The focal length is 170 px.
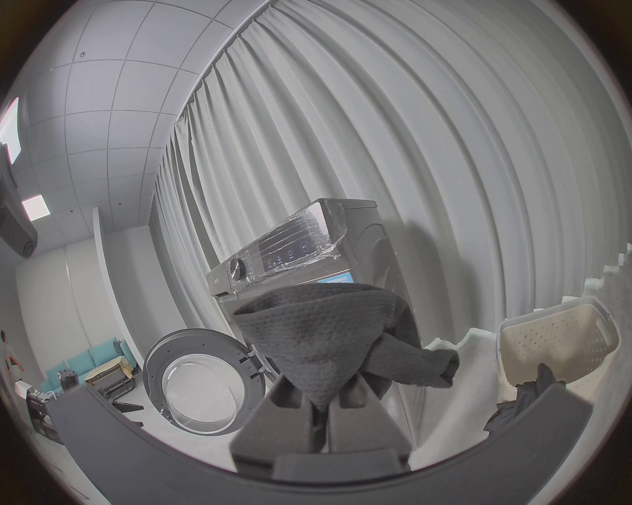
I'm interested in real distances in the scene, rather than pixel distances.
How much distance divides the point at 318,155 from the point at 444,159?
610 millimetres

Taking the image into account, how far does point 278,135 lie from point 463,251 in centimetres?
123.3

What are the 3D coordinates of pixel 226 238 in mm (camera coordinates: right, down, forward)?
(-761, -114, 1344)

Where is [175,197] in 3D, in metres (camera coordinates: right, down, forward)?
(-1.679, -0.649, 1.621)

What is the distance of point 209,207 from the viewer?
1342mm

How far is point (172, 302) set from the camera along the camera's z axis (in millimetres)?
3142

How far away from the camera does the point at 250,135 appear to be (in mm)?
1030

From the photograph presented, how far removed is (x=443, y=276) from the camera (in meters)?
0.66

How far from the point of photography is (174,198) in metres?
1.64

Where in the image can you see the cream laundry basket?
(559, 336)

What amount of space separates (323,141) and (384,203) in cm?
45.2

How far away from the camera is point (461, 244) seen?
0.65m

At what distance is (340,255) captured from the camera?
27.1 centimetres

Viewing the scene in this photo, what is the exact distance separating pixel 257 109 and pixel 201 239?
1.21 m

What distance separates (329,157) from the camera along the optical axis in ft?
2.69

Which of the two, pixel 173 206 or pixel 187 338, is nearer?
pixel 187 338

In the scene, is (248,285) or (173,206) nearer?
(248,285)

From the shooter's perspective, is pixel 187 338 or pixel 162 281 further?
pixel 162 281
